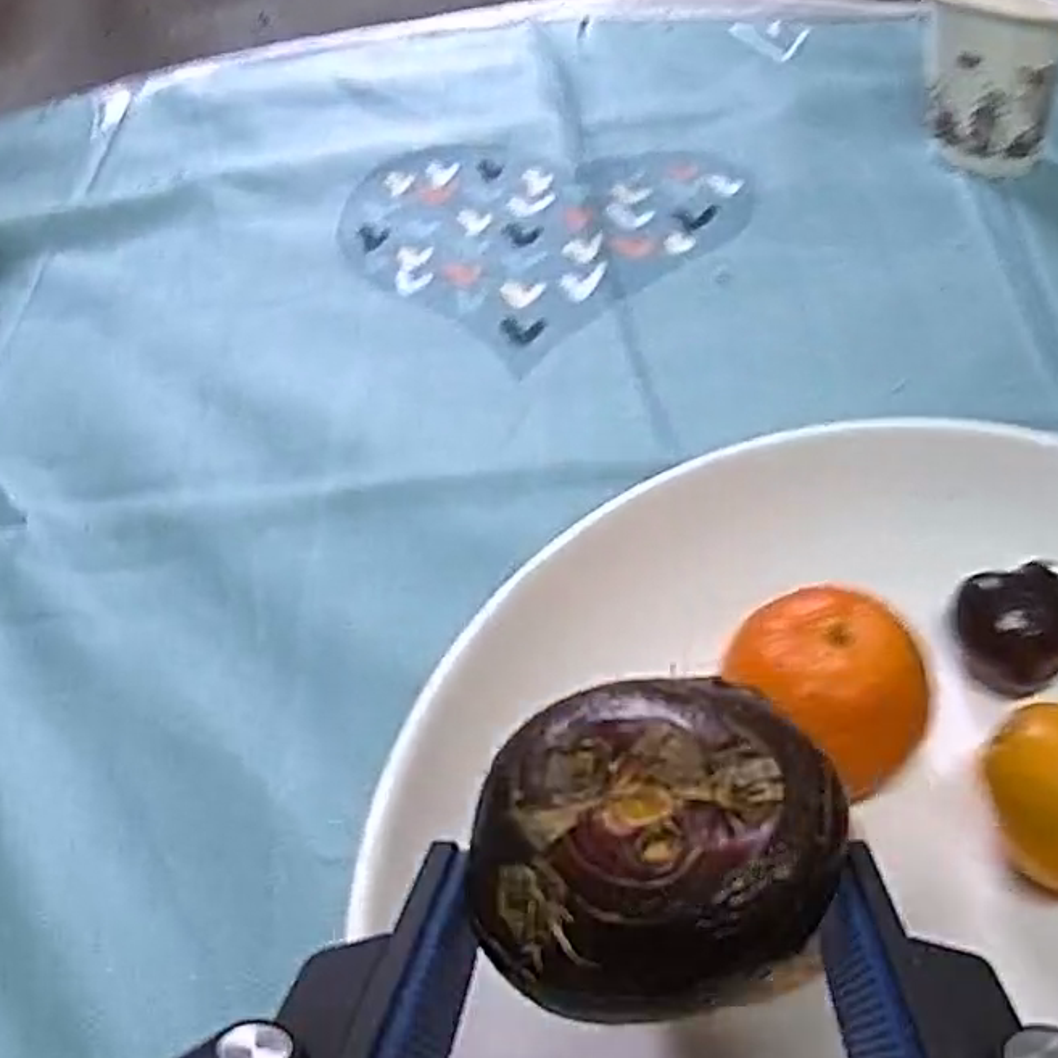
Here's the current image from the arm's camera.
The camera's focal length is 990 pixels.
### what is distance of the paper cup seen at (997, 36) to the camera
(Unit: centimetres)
34.9 centimetres

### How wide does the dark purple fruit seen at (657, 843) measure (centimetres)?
4.2 centimetres

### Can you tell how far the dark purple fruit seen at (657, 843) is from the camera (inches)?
4.1 inches

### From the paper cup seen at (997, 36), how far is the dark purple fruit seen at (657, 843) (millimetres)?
393 millimetres

